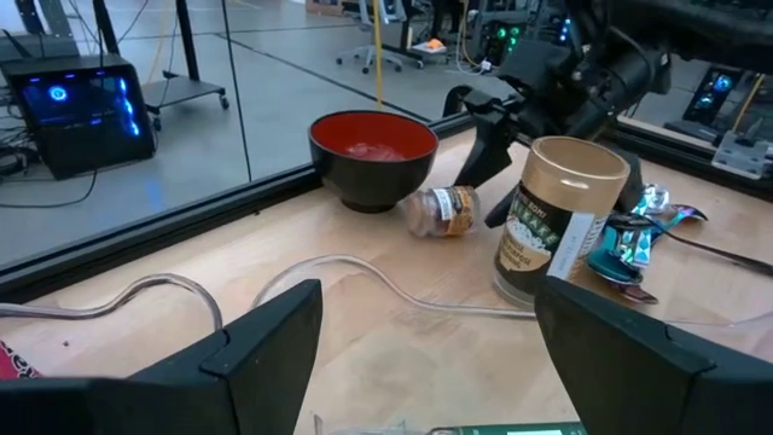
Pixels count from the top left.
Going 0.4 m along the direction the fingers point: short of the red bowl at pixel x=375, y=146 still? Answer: No.
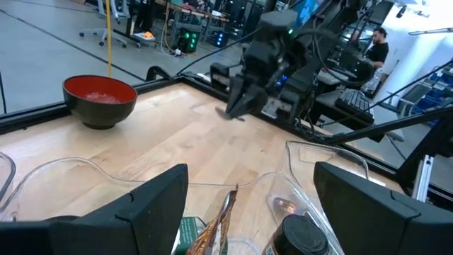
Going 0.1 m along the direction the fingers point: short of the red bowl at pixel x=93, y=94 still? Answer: Yes.
